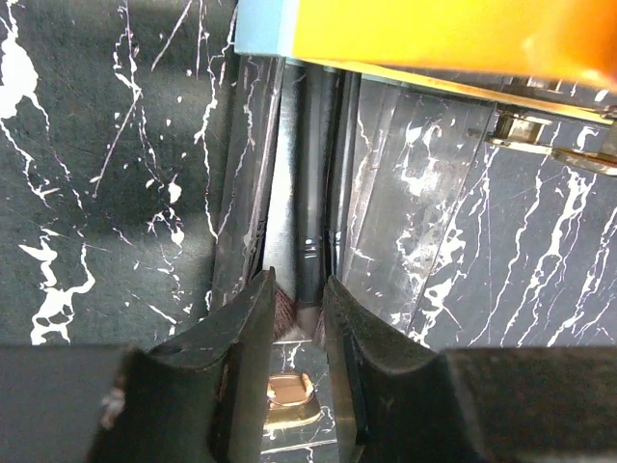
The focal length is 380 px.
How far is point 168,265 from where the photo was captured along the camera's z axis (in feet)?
0.60

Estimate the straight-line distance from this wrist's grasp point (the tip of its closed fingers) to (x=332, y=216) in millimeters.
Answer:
54

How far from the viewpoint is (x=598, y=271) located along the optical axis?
1.005 ft

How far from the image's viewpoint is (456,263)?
0.25 meters

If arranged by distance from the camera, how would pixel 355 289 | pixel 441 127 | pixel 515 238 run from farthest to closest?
pixel 515 238 → pixel 355 289 → pixel 441 127

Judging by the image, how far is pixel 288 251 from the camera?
19.8cm

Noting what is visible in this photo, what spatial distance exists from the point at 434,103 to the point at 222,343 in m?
0.17

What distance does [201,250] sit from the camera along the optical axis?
186mm

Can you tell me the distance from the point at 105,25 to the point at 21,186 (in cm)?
7.1

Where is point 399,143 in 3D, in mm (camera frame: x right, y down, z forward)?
(51, -47, 197)

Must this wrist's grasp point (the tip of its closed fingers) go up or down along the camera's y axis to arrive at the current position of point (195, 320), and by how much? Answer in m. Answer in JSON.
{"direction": "down", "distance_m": 0.027}

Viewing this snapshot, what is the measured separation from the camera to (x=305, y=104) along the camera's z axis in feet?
0.55

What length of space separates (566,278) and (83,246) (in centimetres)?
33.4

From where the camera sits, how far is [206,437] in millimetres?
62

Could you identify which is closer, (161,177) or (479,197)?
(161,177)

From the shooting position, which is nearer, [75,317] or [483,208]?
[75,317]

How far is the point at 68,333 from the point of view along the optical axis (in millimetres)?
181

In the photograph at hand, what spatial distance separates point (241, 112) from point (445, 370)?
0.491ft

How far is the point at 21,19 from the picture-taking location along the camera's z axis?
129 mm

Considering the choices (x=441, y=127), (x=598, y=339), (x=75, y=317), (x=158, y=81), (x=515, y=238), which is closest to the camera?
(x=158, y=81)

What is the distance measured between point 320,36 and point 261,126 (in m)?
0.07

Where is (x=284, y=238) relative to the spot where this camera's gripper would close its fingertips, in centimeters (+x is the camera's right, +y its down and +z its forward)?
(-0.7, -1.7, 4.5)

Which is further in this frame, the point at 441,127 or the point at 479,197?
the point at 479,197

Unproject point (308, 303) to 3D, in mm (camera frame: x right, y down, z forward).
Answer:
(4, 38, 211)

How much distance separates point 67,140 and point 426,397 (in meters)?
0.16

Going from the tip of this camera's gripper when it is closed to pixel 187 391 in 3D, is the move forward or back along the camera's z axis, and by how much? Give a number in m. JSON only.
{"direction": "back", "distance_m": 0.102}

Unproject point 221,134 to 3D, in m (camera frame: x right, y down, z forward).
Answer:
(-0.035, -0.044, 0.166)
